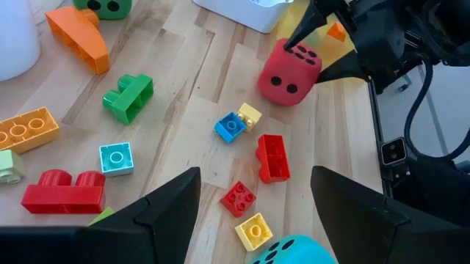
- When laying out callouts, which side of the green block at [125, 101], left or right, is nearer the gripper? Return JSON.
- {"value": "right"}
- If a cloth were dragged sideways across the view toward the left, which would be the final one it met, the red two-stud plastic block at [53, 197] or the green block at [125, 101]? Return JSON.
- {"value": "the red two-stud plastic block"}
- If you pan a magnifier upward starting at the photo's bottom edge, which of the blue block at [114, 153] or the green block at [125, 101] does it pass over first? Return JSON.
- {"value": "the blue block"}
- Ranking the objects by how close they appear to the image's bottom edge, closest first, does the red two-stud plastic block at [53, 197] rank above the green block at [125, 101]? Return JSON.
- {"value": "yes"}
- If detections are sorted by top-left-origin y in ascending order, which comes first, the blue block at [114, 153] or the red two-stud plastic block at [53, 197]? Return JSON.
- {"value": "the blue block"}
